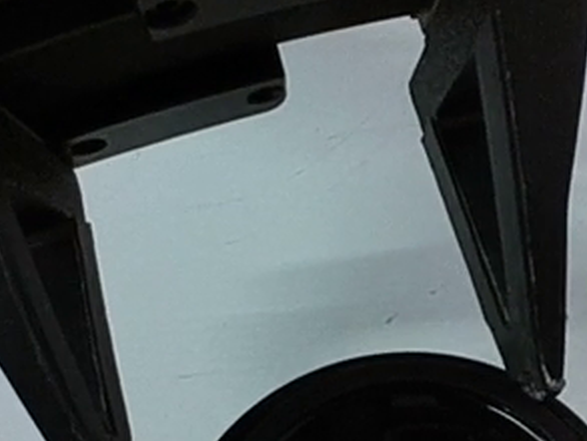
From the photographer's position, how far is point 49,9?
4.20 inches

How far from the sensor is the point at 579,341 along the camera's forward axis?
235 millimetres

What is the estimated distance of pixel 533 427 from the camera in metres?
0.12

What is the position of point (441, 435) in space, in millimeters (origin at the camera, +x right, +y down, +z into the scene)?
(27, 39, 120)

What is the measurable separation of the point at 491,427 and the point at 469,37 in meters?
0.07

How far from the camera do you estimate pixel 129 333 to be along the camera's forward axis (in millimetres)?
260

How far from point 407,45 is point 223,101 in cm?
24.9

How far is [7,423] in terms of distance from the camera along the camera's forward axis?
238 mm

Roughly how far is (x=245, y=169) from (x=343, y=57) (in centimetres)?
9.5

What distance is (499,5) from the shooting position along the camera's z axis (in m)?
0.10

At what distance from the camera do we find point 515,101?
0.10 meters

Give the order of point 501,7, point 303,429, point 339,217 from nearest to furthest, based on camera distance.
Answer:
point 501,7 < point 303,429 < point 339,217

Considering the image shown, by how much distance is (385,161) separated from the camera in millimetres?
307

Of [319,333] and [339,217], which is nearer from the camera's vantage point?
[319,333]

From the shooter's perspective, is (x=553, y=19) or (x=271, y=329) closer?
(x=553, y=19)

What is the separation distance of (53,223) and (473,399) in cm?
8.9

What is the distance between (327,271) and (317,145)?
0.07 meters

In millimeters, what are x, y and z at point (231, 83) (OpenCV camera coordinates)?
(-13, -28, 138)

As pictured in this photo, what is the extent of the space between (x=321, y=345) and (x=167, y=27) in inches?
6.49

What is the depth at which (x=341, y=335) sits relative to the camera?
24.9cm

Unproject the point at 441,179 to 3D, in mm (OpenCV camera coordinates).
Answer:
(31, -9, 142)

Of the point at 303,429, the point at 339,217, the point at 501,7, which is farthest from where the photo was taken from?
the point at 339,217

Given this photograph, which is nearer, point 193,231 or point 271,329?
point 271,329
